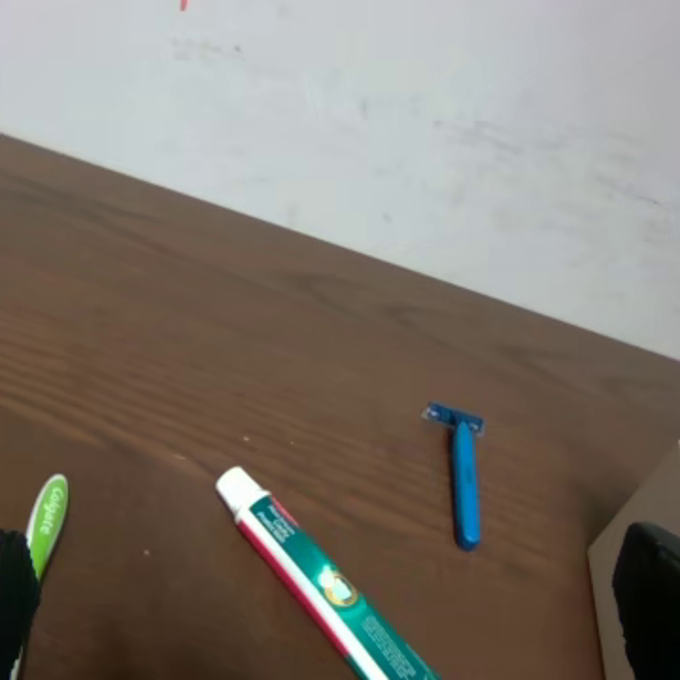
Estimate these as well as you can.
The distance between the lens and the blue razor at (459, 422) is 41 cm.
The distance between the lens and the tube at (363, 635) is 25 cm.
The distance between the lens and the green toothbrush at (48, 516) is 26 cm.
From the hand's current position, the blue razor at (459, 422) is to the right.
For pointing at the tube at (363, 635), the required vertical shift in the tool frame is down.
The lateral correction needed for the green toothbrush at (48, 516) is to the left.
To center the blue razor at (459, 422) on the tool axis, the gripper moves 10 cm to the right and 15 cm down.
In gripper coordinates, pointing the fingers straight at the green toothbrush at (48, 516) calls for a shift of 11 cm to the left and 11 cm down.
